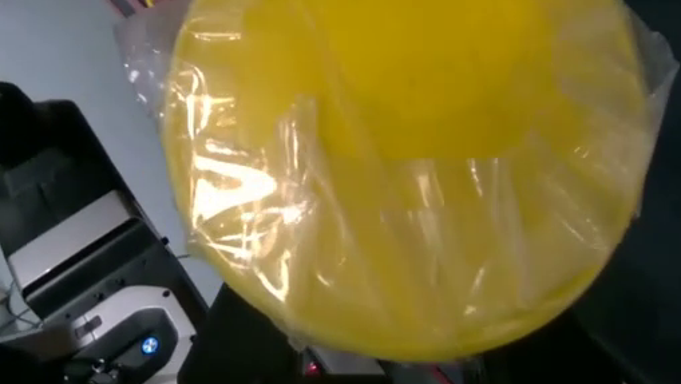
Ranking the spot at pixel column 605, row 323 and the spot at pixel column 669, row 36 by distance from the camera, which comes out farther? spot at pixel column 669, row 36
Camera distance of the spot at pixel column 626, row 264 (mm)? 269
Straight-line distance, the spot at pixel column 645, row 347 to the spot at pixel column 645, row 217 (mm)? 79
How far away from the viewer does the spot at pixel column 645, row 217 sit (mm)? 278
